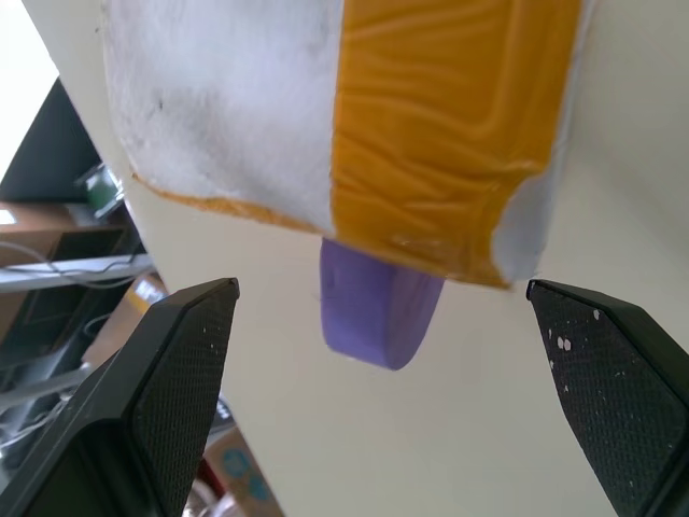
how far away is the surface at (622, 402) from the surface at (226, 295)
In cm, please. Close to 7.9 cm.
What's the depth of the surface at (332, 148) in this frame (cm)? 7.3 cm, roughly.
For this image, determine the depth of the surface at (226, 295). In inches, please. It's about 3.8 in away.
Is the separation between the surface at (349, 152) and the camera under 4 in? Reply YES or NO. YES
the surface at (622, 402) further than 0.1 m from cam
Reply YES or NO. NO
